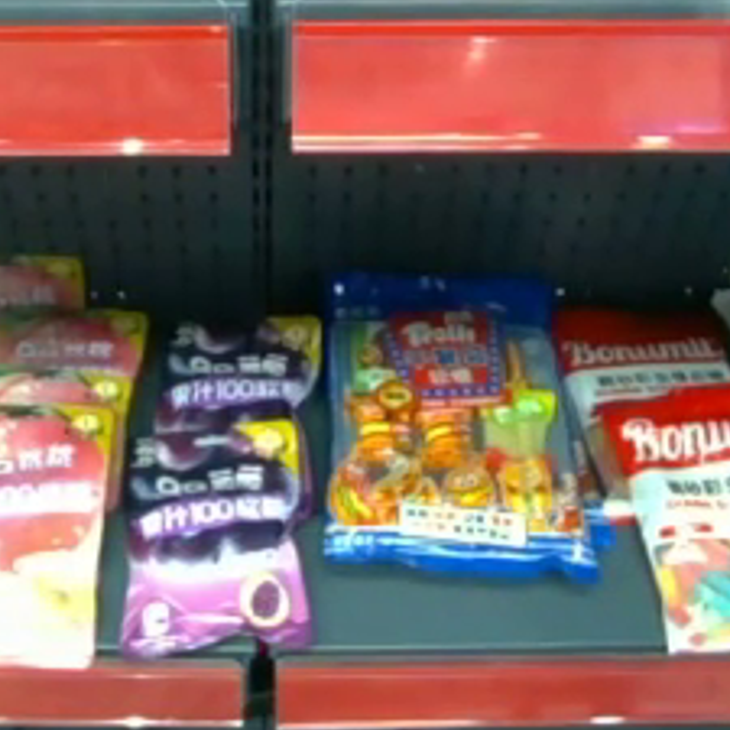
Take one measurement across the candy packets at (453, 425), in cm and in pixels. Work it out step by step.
True size ~ 15.4 cm
Endpoints: (336, 422), (572, 429)
Size in the image = sqrt((572 - 336)**2 + (429 - 422)**2) = 236 px
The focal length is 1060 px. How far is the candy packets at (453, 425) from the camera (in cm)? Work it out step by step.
Depth = focal length * true size / size in the image = 1060 * 15.4 / 236 = 69.2 cm
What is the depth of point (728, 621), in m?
0.610
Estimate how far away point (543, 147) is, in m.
0.325
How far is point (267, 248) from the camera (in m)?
0.773
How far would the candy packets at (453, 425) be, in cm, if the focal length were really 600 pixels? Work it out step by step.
Depth = focal length * true size / size in the image = 600 * 15.4 / 236 = 39.2 cm
